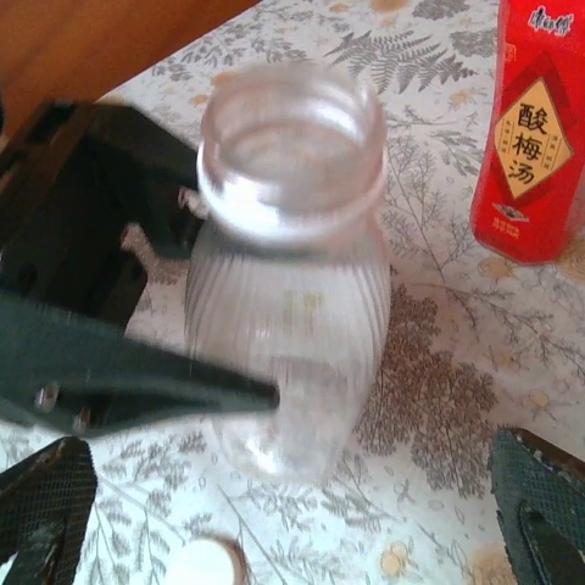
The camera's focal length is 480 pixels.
Would packing the white cap at 209,561 away shrink the tally of items right of the gripper in the camera's view?
(1) no
(2) yes
1

In standard image coordinates, is the x value of the red bottle at 570,57 greater than half the image width?
(1) yes
(2) no
1

Which way would a fan aimed from the white cap at 209,561 at the red bottle at 570,57 push the air, left or right as seen by the camera?
(1) right
(2) left
1

